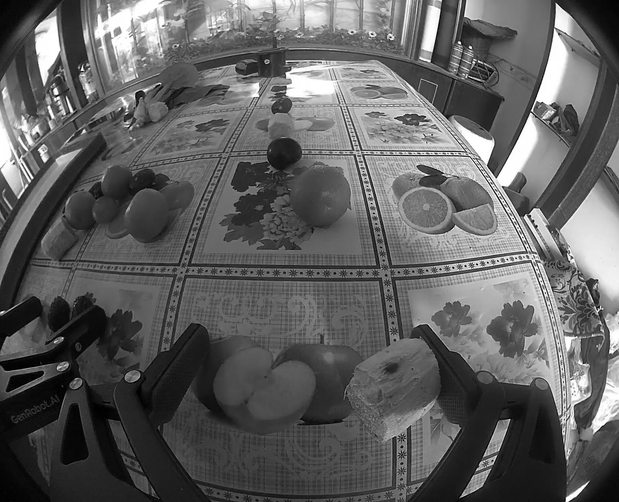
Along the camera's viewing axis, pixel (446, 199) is 6 in out.
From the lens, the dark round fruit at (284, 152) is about 7 in away.
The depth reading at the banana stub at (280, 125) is 7 in.
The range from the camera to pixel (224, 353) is 4 in.
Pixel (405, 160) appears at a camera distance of 7 in.
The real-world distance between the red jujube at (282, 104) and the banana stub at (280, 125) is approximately 3 in.
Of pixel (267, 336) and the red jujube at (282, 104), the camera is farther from the red jujube at (282, 104).
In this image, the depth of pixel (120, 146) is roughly 9 in.
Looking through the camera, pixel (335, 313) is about 5 in away.
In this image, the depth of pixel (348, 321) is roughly 5 in.
